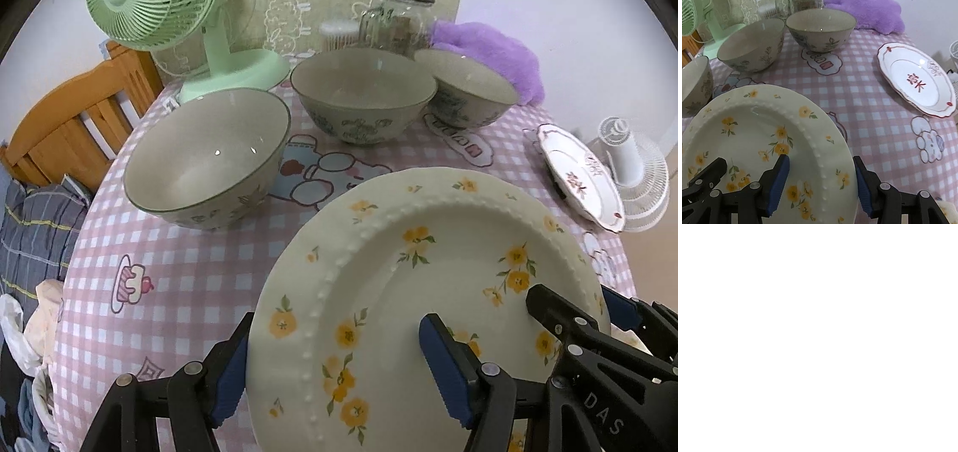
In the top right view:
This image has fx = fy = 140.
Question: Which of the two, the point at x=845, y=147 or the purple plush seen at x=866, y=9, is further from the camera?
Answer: The farther one is the purple plush seen at x=866, y=9.

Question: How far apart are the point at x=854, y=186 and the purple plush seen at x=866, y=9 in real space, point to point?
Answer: I'd say 36.6 cm.

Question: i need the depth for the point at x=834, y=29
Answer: I'd say 24.8 cm.

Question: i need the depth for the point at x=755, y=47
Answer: Approximately 23.5 cm.

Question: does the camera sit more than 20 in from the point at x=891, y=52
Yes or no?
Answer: no

